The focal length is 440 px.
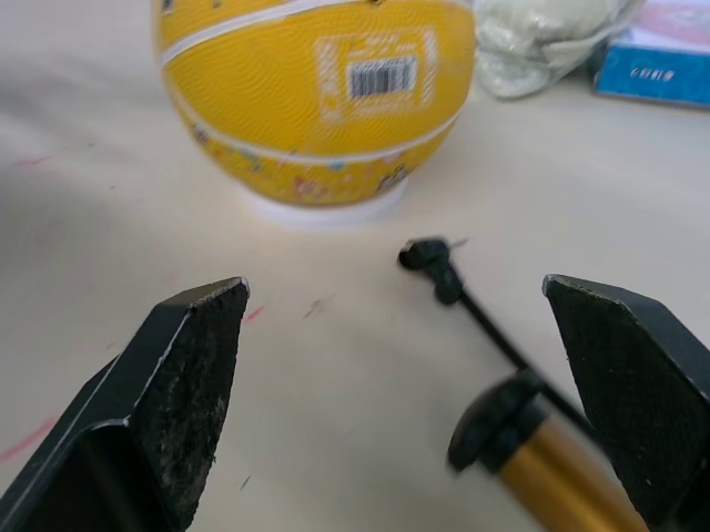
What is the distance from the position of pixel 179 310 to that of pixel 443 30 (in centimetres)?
18.2

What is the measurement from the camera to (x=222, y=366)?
0.275 feet

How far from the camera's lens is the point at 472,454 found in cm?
15.1

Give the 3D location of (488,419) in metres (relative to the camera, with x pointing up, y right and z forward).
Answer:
(-0.056, 0.046, 0.152)

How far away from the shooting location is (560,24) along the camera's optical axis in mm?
371

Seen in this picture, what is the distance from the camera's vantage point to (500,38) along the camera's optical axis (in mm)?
395

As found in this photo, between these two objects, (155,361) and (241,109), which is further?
(241,109)

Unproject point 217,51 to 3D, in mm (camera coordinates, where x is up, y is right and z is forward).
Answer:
(90, -60, 185)

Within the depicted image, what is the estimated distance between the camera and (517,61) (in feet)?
1.299

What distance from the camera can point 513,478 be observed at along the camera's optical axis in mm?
148

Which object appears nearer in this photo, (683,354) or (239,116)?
(683,354)

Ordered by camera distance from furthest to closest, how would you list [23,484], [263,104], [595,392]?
[263,104] → [595,392] → [23,484]

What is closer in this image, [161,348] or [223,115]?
[161,348]

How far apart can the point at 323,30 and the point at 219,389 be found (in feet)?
0.497

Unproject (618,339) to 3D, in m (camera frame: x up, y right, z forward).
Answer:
(-0.014, 0.045, 0.074)

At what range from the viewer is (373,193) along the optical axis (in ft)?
0.814

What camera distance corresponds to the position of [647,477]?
6.8 cm

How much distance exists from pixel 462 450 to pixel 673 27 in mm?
455

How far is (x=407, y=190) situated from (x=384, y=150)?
0.079 m

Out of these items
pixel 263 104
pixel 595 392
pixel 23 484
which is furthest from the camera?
pixel 263 104

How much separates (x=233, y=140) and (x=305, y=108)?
4.1 cm

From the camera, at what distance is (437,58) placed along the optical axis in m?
0.199

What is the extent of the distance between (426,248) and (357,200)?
0.172 feet
